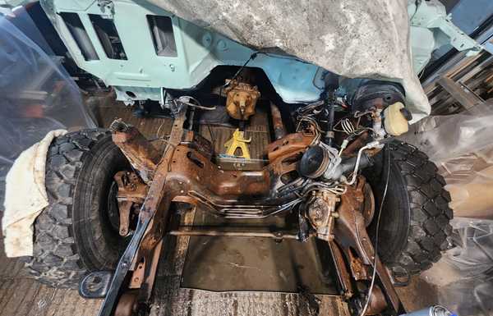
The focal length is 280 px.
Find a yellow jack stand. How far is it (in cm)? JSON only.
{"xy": [237, 144], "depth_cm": 250.0}
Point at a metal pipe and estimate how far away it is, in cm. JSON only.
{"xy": [232, 233], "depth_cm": 171.0}
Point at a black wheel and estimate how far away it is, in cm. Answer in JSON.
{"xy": [79, 210], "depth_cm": 138.5}
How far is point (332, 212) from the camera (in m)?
1.407
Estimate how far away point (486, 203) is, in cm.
189.2
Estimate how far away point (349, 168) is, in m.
1.335
